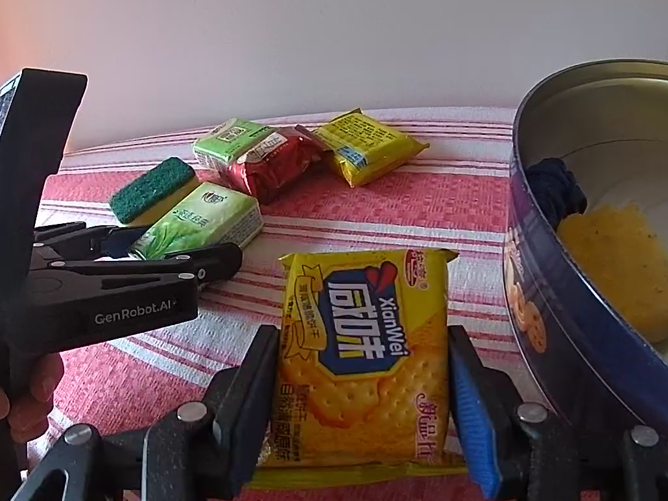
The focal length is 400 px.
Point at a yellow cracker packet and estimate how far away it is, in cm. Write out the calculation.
Location: (362, 348)
Edges: (280, 357), (447, 359)
Apparent size = √((447 - 280)² + (359 - 357)²) = 167 px
Real size ≈ 4.5 cm
Depth = focal length · real size / apparent size = 400 · 4.5 / 167 = 10.8 cm
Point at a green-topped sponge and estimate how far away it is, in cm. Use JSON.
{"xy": [146, 199], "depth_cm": 25.0}
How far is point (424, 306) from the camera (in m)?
0.110
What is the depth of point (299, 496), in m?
0.123
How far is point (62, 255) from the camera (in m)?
0.175
